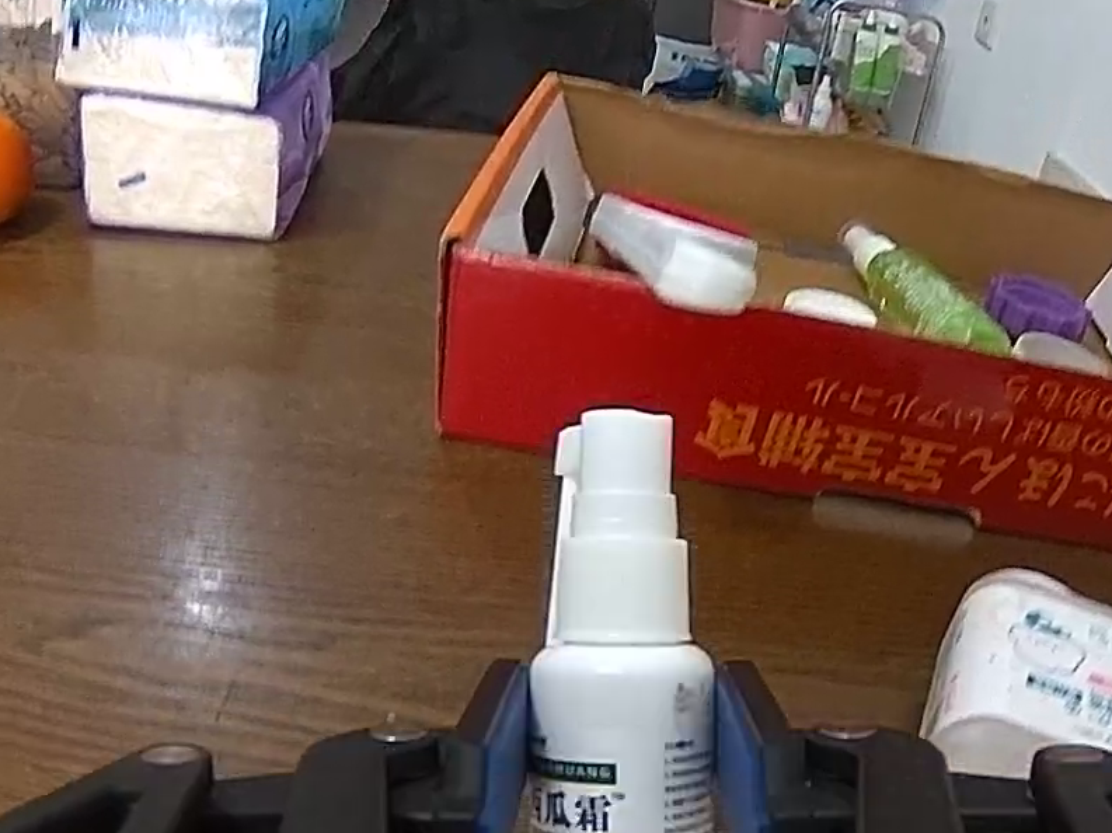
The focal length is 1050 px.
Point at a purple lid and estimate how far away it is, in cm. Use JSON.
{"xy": [1024, 300], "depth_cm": 51.4}
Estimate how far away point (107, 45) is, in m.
0.400
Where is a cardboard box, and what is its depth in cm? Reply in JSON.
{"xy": [783, 401], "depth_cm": 33.1}
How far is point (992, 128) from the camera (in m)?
1.737
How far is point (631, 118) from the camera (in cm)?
51.1
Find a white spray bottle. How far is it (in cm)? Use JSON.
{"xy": [619, 686], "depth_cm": 13.2}
